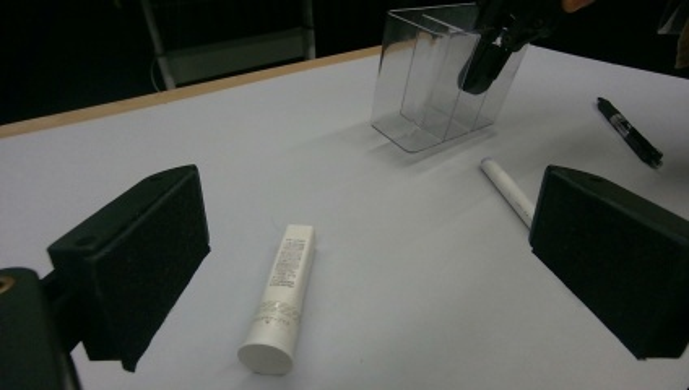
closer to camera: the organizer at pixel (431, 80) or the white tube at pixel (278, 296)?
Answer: white tube
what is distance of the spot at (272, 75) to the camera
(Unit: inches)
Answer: 22.7
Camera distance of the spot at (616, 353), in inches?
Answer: 7.1
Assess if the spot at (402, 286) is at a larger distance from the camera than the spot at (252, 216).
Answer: nope
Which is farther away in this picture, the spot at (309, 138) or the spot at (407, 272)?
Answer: spot at (309, 138)
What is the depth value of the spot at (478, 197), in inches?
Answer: 11.3
